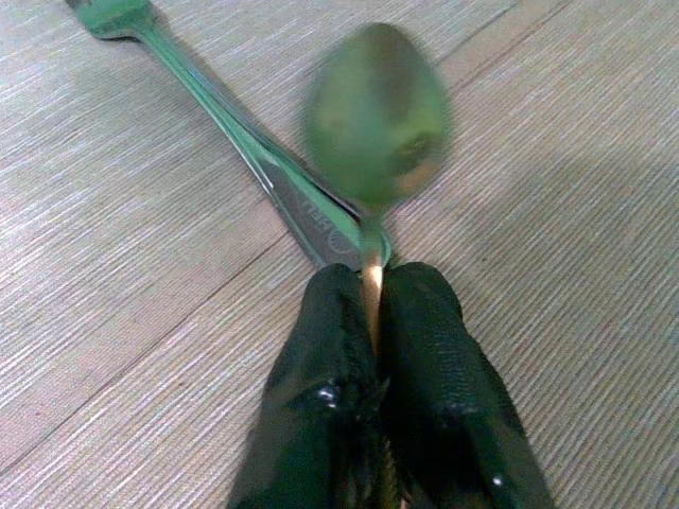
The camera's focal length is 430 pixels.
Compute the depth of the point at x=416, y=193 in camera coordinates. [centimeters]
It's about 12.1 centimeters away.

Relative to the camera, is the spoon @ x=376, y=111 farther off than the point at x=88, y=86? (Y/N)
N

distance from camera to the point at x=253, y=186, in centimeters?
Looks like 12.4 centimeters.

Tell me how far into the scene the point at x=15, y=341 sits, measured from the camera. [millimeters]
That's 106 millimeters.

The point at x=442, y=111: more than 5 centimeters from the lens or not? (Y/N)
Y

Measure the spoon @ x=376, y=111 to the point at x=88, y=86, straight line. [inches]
They're about 3.9 inches apart.

